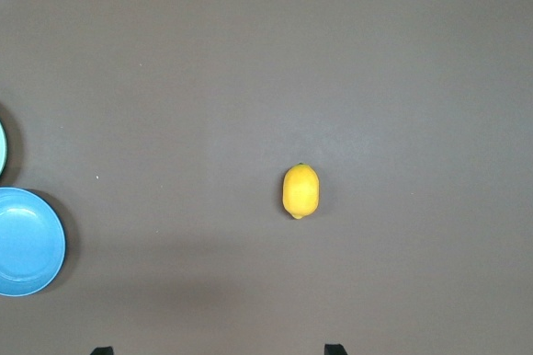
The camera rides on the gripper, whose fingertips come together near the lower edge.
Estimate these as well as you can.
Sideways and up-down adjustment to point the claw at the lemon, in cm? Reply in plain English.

The in-plane displacement between the gripper axis and the lemon amounts to 10.8 cm right and 8.0 cm up.

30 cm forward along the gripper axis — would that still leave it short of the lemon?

yes

